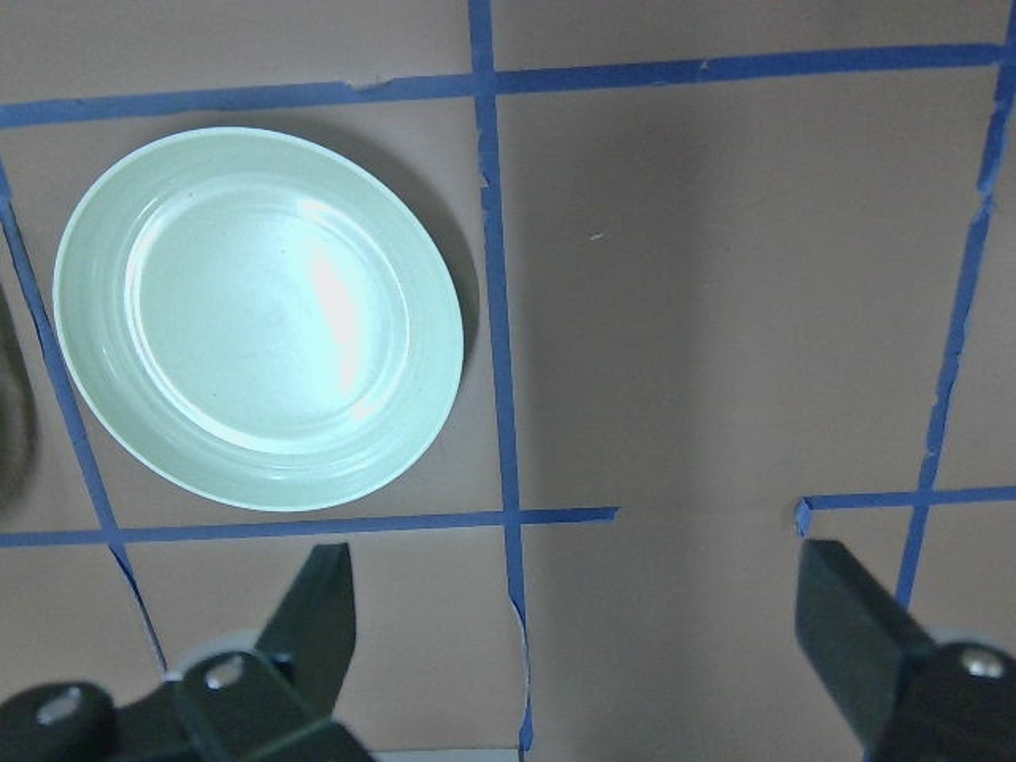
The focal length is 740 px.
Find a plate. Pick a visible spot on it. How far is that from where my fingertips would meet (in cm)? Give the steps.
Where the fingertips would meet: pixel (573, 558), depth: about 15.9 cm
Plate: pixel (259, 318), depth: about 37.7 cm
Forward = object depth - fingertip depth = 37.7 - 15.9 = 21.8 cm
Right of the fingertips: about -14.4 cm
Down from the fingertips: about -6.9 cm
Distance = sqrt(forward^2 + right^2 + down^2) = sqrt(21.8^2 + (-14.4)^2 + (-6.9)^2) = 27.0 cm
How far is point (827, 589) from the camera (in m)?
0.13
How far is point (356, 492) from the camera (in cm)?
39.6
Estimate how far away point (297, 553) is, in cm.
44.5
